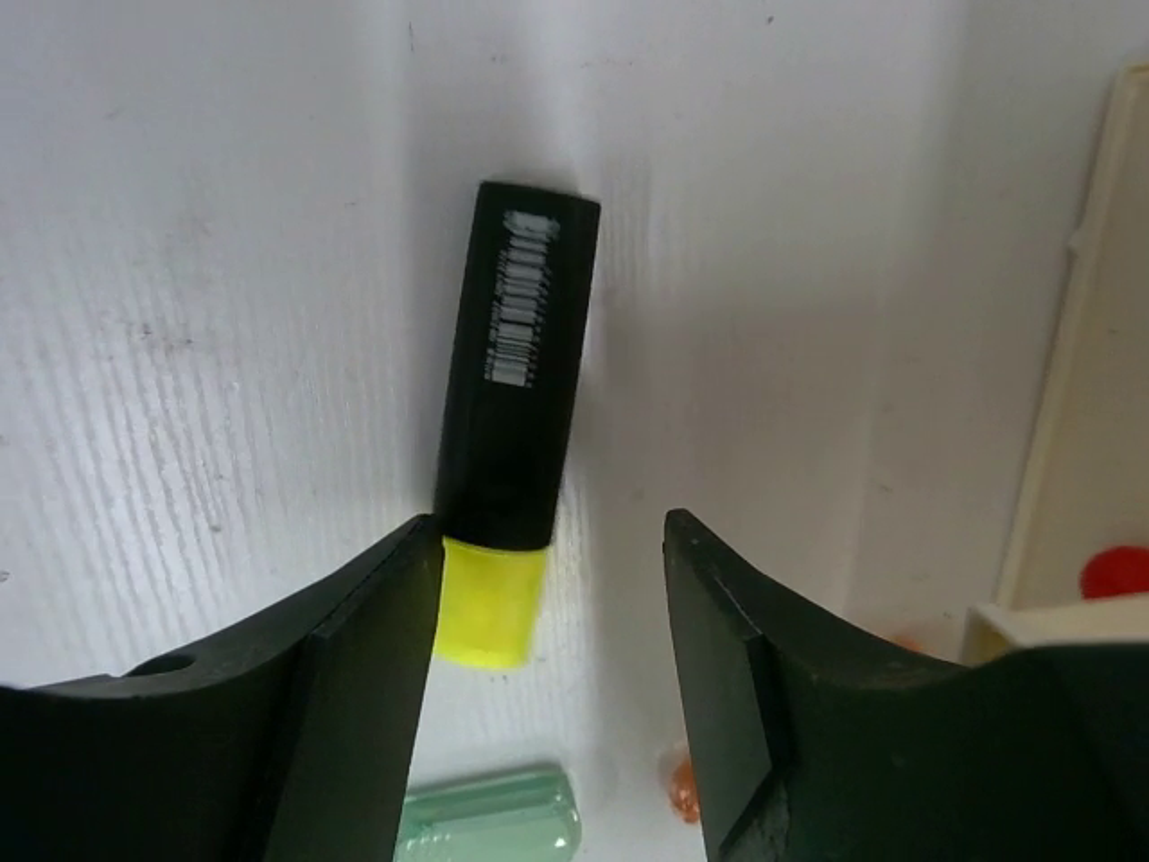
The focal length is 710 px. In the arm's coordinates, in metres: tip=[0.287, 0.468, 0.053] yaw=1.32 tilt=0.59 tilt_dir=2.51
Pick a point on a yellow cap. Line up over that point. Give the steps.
Yellow cap: at (492, 588)
Going straight down, the gripper lands at: (551, 523)
Error right in the image: about -0.013 m
Error up in the image: about -0.014 m
Image right, in the arm's axes = (cos(yaw), sin(yaw)) = (cos(1.32), sin(1.32)) = (0.248, 0.969)
Image up, in the arm's axes = (-sin(yaw), cos(yaw)) = (-0.969, 0.248)
Move = error right * image right + error up * image up = -0.013 * (0.248, 0.969) + (-0.014) * (-0.969, 0.248) = (0.010, -0.016) m
Goal = tip + move = (0.287, 0.468) + (0.010, -0.016) = (0.297, 0.452) m
Length of the move = sqrt(0.010^2 + (-0.016)^2) = 0.019 m
Lined up before moving (within 0.02 m)? 0.019 < 0.02, so yes
